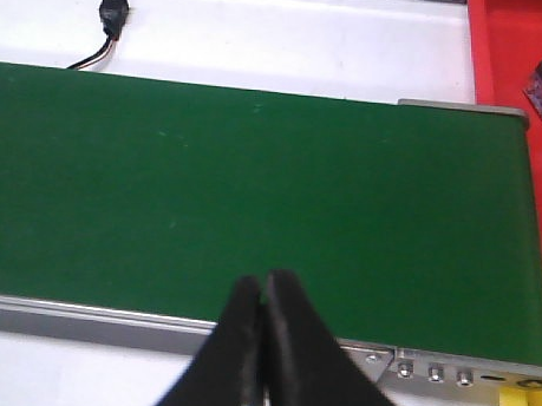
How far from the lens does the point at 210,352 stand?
0.086 m

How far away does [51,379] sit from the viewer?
0.345 metres

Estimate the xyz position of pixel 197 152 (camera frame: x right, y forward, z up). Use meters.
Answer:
(-0.043, 0.336, 0.029)

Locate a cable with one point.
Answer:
[110, 13]

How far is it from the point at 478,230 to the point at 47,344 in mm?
257

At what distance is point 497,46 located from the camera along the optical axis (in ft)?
1.536

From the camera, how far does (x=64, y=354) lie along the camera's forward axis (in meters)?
0.352

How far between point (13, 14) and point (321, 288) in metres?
0.361

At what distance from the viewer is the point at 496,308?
29.7cm

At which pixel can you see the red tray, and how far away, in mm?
(498,33), 474 mm

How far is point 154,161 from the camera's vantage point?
333mm

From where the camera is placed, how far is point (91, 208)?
31.9 centimetres

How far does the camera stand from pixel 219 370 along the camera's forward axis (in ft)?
0.267

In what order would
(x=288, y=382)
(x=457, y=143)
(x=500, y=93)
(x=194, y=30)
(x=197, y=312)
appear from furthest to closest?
(x=194, y=30)
(x=500, y=93)
(x=457, y=143)
(x=197, y=312)
(x=288, y=382)

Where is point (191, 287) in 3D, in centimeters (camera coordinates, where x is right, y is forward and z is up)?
(-4.0, 30.0, -4.3)

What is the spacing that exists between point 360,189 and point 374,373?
3.85 inches

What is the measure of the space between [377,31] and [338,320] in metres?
0.276

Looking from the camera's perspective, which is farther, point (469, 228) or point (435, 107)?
point (435, 107)

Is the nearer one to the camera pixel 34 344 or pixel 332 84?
pixel 34 344
